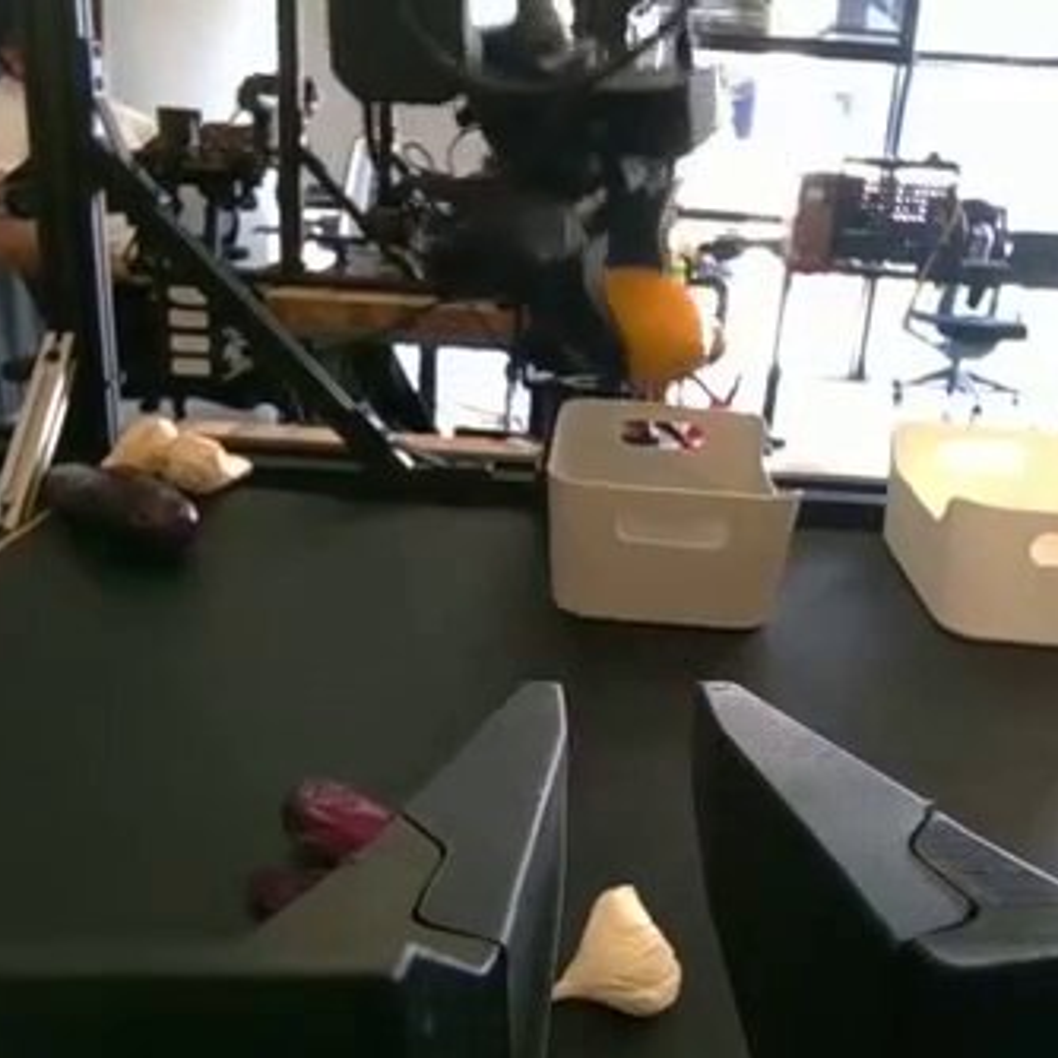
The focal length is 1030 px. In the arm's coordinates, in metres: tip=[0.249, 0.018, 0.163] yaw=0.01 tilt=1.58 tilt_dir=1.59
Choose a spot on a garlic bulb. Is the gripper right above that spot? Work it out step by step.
Garlic bulb: at (625, 970)
Going straight down, the gripper lands: below the picture
Gap right in the picture ≈ 0.020 m
Gap up in the picture ≈ 0.145 m
Picture right, in the arm's axes = (cos(yaw), sin(yaw)) = (cos(0.01), sin(0.01)) = (1.000, 0.010)
Picture up, in the arm's axes = (-sin(yaw), cos(yaw)) = (-0.010, 1.000)
Move = gap right × picture right + gap up × picture up = 0.020 × (1.000, 0.010) + 0.145 × (-0.010, 1.000) = (0.019, 0.145) m
New position = tip + move = (0.249, 0.018) + (0.019, 0.145) = (0.268, 0.163) m
Distance to move = √(0.019² + 0.145²) = 0.146 m
Lined up (within 0.02 m)? 0.146 ≥ 0.02, so no
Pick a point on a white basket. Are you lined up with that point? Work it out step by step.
White basket: at (673, 521)
Going straight down, the gripper lands: below the picture
Gap right in the picture ≈ 0.057 m
Gap up in the picture ≈ 0.424 m
Picture right, in the arm's axes = (cos(yaw), sin(yaw)) = (cos(0.01), sin(0.01)) = (1.000, 0.010)
Picture up, in the arm's axes = (-sin(yaw), cos(yaw)) = (-0.010, 1.000)
Move = gap right × picture right + gap up × picture up = 0.057 × (1.000, 0.010) + 0.424 × (-0.010, 1.000) = (0.053, 0.425) m
New position = tip + move = (0.249, 0.018) + (0.053, 0.425) = (0.302, 0.443) m
Distance to move = √(0.053² + 0.425²) = 0.428 m
Lined up (within 0.02 m)? 0.428 ≥ 0.02, so no
